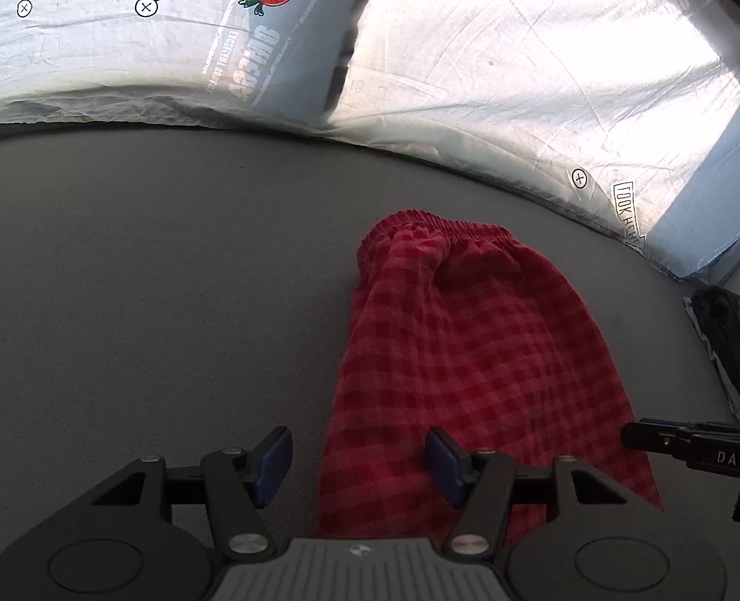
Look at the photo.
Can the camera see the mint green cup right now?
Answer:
no
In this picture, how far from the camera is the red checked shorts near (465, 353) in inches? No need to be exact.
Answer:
8 inches
